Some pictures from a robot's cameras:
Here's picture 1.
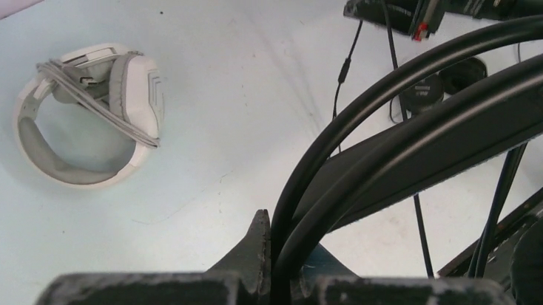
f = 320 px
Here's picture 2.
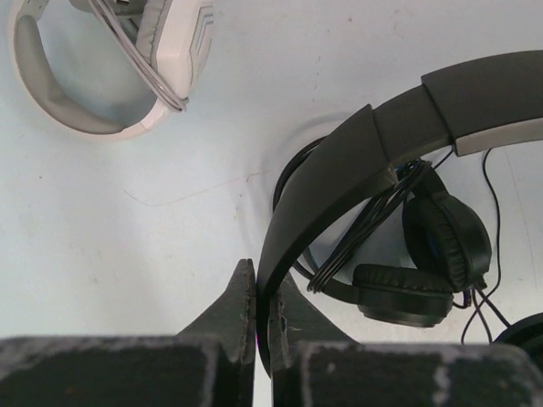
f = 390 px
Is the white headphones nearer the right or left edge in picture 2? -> left
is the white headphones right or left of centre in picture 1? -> left
